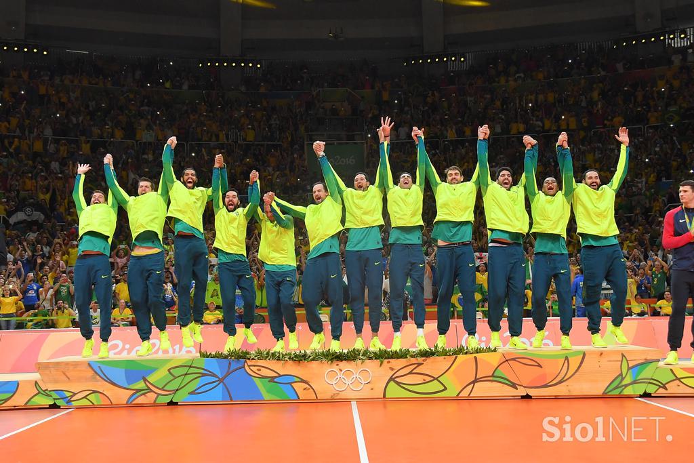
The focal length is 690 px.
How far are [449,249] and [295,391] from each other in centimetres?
275

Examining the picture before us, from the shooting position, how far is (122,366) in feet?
28.9

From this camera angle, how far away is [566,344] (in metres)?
9.09

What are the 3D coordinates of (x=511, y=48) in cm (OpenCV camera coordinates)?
(646, -719, 2716)

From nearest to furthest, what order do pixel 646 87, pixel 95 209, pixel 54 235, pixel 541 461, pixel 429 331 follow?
1. pixel 541 461
2. pixel 95 209
3. pixel 429 331
4. pixel 54 235
5. pixel 646 87

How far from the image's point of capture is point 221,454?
598cm

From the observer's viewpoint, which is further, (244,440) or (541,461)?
(244,440)

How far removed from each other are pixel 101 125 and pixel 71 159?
2.06 meters

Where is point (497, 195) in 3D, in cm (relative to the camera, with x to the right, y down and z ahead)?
(202, -48, 930)

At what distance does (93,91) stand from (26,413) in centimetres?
1896

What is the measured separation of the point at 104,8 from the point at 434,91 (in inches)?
501

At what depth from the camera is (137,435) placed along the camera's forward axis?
691 centimetres

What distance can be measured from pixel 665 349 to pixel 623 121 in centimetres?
1514

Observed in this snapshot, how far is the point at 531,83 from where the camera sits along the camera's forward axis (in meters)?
25.8

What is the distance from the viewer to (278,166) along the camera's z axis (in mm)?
23641

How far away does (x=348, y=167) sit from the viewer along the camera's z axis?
2292 centimetres

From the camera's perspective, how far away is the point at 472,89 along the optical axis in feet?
85.6

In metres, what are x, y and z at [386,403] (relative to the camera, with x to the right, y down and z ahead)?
(0.49, 2.13, 8.55)

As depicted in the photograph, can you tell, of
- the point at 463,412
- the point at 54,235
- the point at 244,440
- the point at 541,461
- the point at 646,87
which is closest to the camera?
the point at 541,461

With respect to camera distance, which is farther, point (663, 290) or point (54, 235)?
point (54, 235)

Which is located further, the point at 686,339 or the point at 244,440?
the point at 686,339

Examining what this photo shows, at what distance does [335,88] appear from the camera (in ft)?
82.5

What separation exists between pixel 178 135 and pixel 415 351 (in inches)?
681
